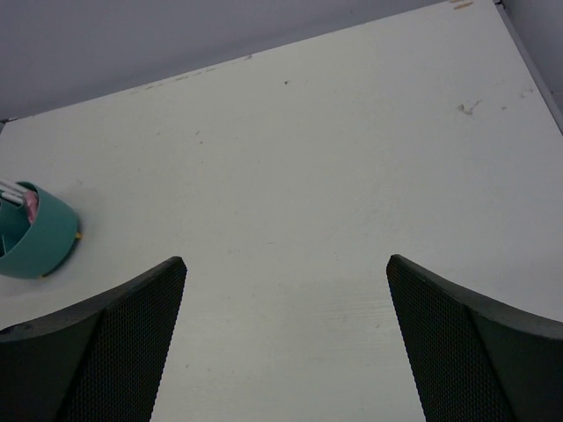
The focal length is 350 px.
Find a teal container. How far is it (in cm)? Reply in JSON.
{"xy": [36, 248], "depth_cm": 52.6}
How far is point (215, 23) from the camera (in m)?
0.68
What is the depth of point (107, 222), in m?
0.60
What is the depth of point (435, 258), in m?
0.42
